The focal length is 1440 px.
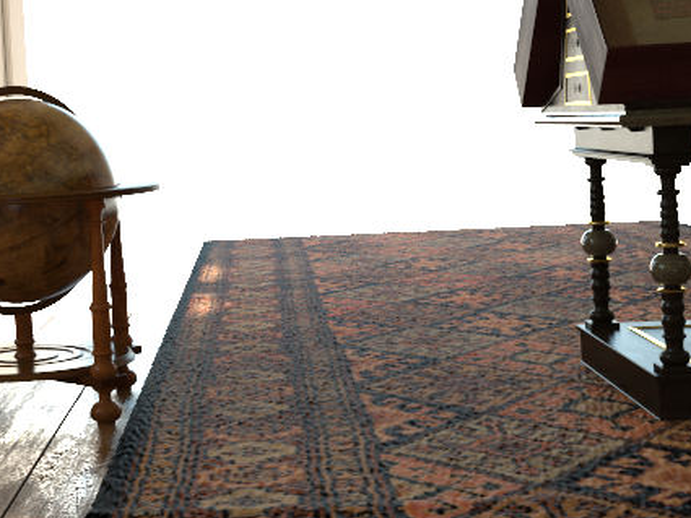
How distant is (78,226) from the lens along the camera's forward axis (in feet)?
19.6

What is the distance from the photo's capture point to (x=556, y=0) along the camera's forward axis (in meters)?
6.42

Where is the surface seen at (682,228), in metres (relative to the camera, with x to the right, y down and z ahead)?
(3.07, -0.30, 13.86)

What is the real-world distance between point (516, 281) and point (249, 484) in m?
5.59

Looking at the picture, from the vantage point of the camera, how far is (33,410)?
249 inches

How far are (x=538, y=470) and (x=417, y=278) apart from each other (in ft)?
18.6

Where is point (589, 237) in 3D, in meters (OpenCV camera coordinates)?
(1.10, -0.10, 6.80)

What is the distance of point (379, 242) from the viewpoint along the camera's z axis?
13.6m

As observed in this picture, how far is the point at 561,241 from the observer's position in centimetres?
1308

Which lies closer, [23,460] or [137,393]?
[23,460]

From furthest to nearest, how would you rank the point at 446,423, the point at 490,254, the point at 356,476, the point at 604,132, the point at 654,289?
the point at 490,254
the point at 654,289
the point at 604,132
the point at 446,423
the point at 356,476

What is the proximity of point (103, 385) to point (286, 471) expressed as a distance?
46.5 inches

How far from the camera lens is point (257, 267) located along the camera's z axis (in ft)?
38.8

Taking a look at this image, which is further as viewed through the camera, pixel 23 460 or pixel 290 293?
pixel 290 293

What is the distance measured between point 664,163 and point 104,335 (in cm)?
230

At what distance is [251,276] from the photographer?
11123 millimetres

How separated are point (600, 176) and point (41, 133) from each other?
258 centimetres

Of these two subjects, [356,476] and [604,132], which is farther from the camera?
[604,132]

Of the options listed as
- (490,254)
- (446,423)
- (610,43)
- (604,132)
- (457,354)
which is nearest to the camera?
(610,43)

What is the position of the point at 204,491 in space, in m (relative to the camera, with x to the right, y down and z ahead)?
(-0.47, 0.76, 4.76)

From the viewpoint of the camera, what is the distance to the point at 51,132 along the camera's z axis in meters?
5.96

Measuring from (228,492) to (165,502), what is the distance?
0.73 feet

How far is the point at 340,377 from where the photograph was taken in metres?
6.78
